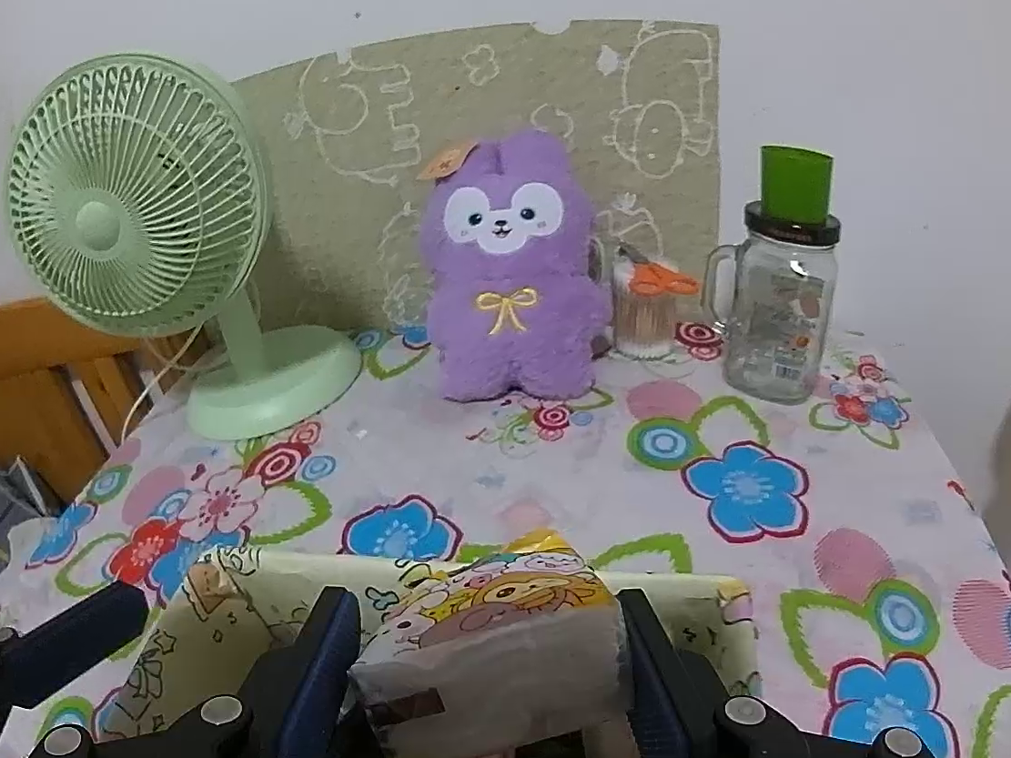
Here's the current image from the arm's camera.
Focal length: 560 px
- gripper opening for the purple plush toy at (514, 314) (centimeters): 11.6
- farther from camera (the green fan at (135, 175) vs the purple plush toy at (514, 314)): purple plush toy
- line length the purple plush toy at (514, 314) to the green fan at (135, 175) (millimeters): 275
